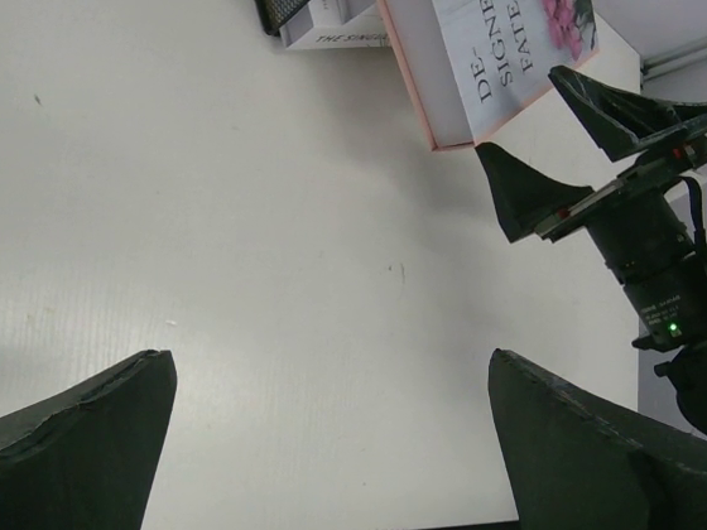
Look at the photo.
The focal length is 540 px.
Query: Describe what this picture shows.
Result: A robot's wrist camera looks down at a mostly bare white table, with book-like boxes at the top and another black robot gripper on the right.
Query: Give the lateral move that would center the gripper on the white book at (341, 28). Answer in metres. Return JSON. Count right as positive.
Result: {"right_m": 0.011}
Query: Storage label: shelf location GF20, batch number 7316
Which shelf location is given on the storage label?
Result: The shelf location on the label is GF20.
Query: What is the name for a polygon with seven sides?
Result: A heptagon
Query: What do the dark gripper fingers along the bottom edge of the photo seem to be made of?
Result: Black plastic or rubber
